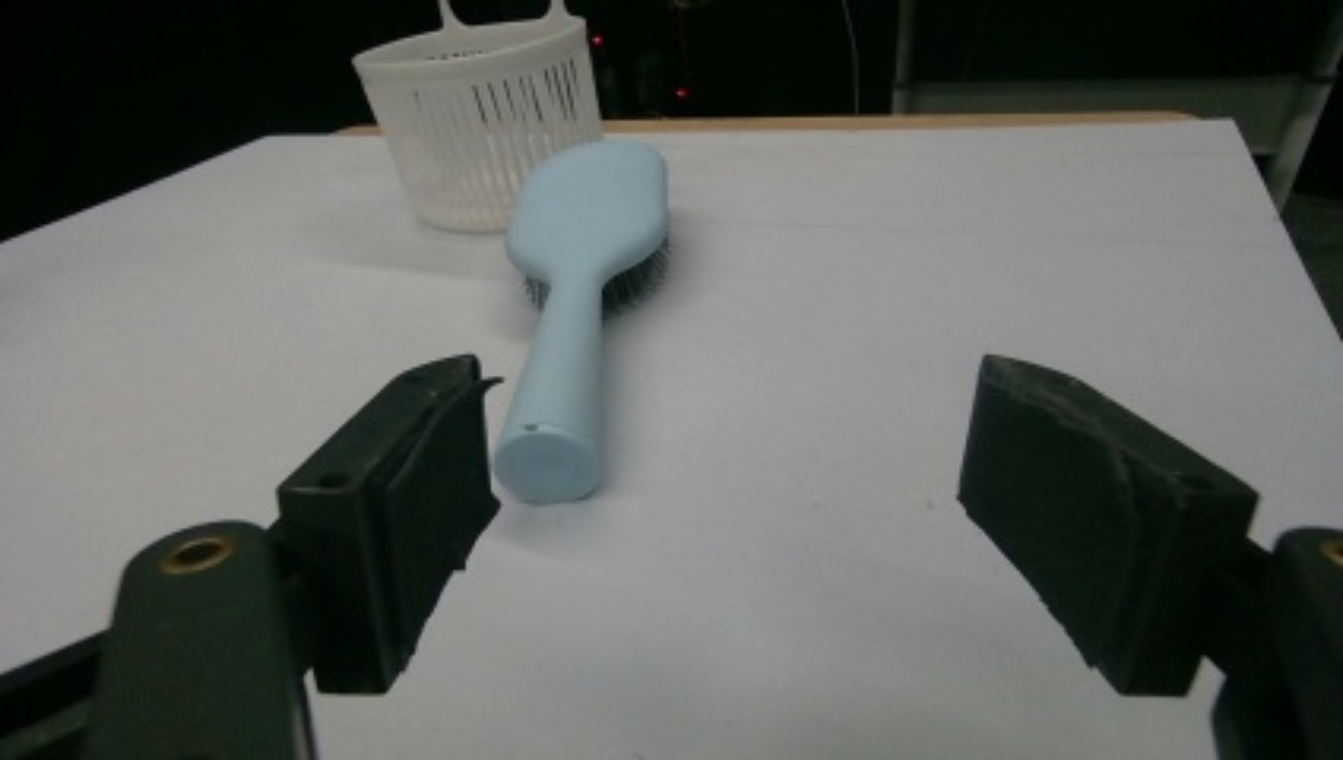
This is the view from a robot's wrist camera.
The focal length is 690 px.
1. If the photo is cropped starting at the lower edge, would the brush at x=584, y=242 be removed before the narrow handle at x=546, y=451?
No
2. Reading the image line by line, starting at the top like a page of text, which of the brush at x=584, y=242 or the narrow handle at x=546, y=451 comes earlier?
The brush
